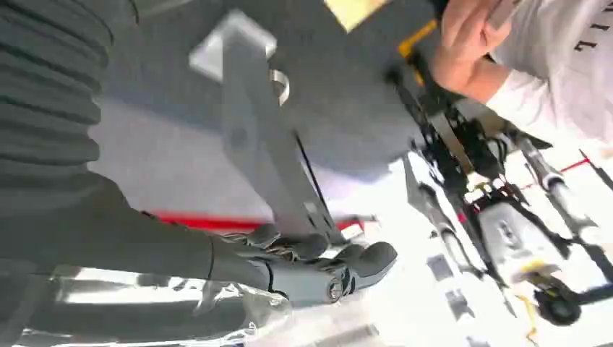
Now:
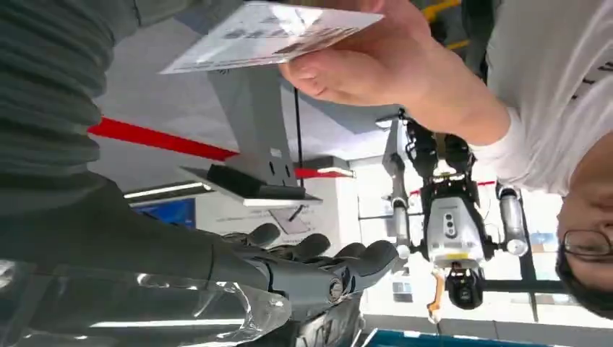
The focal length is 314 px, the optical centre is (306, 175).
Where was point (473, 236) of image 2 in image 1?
[538, 237]
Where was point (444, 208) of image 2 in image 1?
[493, 218]
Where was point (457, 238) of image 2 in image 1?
[523, 246]
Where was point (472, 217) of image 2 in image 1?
[528, 218]
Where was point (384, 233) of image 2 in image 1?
[435, 276]
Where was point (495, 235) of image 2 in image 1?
[563, 231]
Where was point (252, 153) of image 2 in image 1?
[289, 214]
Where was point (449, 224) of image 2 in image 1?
[508, 234]
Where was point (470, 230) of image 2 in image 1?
[533, 231]
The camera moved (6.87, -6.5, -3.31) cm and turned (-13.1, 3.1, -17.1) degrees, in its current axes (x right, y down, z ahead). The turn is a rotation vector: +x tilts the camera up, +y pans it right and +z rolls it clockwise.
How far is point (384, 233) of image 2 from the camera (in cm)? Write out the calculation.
Same point in image 1: (435, 276)
Lens distortion: small
Corrected for the turn = (435, 276) rotated by (13.1, -3.1, 17.1) degrees = (387, 229)
Shift in y = 229 - 233 = -4 px, too small to triangulate
Depth by eye ≈ 580.4 cm
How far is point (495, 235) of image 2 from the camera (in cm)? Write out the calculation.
Same point in image 1: (563, 231)
Lens distortion: small
Corrected for the turn = (563, 231) rotated by (13.1, -3.1, 17.1) degrees = (512, 224)
Shift in x = 512 - 495 = 17 px
Pixels from centre = 512 - 306 = 206 px
Depth = (focal length · move right - pixels from centre · move ahead) / shift = (314 · 6.87 - 206 · (-3.31)) / 17 = (2157.18 - (-681.86)) / 17 = 2839.04 / 17 = 167.0 cm
